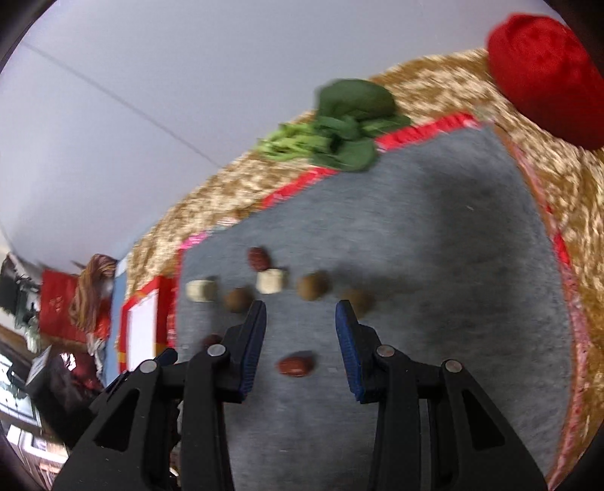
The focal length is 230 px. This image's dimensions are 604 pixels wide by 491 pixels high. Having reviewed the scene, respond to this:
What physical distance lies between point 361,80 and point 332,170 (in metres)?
0.094

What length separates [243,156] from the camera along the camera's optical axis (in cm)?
35.5

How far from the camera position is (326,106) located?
189 mm

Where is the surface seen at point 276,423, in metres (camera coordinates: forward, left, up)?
(0.163, 0.019, -0.153)

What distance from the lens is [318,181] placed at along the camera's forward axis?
22.2 cm

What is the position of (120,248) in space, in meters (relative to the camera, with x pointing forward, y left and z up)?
(0.625, 0.605, 0.007)

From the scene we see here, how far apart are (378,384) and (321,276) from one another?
0.131 metres

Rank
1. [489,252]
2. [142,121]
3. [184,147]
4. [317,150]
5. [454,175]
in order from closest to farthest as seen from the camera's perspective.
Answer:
[489,252], [454,175], [317,150], [142,121], [184,147]

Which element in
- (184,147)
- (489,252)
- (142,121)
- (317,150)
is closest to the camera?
(489,252)

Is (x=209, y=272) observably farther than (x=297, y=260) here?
Yes

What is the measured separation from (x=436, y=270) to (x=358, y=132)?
136 mm

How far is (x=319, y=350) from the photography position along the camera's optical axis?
17.5 centimetres

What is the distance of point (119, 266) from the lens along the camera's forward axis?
2.207 ft

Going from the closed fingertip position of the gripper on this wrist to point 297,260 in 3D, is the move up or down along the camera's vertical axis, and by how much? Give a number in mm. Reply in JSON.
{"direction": "up", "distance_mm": 28}

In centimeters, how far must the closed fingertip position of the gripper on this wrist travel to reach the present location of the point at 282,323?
7.8

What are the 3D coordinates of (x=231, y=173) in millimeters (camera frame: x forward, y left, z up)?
(347, 108, 124)

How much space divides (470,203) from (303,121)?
0.781 ft

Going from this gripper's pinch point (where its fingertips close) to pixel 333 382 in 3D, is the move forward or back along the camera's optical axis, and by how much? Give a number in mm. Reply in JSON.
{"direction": "forward", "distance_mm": 30}

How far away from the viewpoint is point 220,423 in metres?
0.047

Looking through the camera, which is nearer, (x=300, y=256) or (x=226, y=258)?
(x=300, y=256)

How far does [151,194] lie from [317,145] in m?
0.401

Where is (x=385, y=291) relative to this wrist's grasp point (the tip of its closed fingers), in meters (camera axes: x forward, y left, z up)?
(0.032, -0.063, 0.007)

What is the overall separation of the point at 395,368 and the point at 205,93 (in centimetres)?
35.3

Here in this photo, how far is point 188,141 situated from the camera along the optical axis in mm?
319

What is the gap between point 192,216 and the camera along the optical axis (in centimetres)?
37.0

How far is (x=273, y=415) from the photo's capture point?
0.169 metres
